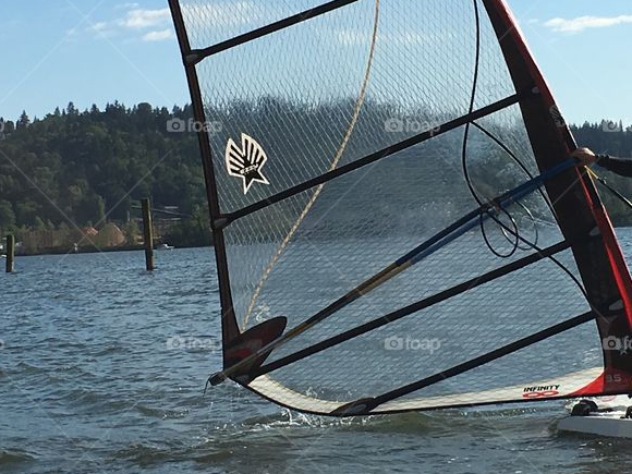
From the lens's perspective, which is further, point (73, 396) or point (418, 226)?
point (73, 396)

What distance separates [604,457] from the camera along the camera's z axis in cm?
651

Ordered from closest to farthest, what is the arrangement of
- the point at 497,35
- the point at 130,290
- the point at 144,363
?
1. the point at 497,35
2. the point at 144,363
3. the point at 130,290

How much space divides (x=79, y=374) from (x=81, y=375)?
4.5 inches

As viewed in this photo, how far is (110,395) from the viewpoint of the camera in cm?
1061

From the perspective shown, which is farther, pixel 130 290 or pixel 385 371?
pixel 130 290

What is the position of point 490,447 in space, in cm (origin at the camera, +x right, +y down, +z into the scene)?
(108, 130, 709)

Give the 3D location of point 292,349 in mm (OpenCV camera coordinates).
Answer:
(-144, 699, 7194)

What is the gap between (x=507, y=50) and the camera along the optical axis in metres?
6.45

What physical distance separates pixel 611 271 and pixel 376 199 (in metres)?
1.46

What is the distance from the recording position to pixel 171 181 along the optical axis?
79736 mm

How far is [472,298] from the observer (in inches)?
270

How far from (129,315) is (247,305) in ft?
47.2

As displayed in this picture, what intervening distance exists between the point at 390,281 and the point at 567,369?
4.06 feet

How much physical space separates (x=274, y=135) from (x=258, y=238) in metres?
0.67

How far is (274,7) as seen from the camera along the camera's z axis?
6.66 meters

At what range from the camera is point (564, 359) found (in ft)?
22.9

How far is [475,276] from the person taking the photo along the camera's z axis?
6798 mm

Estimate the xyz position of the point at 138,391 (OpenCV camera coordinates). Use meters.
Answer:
(-1.61, 1.41, 10.62)

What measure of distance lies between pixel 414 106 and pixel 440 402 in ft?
6.21

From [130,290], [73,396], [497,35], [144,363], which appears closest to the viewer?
[497,35]

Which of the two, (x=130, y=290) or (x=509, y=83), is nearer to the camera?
(x=509, y=83)

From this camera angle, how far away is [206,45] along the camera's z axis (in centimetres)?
683
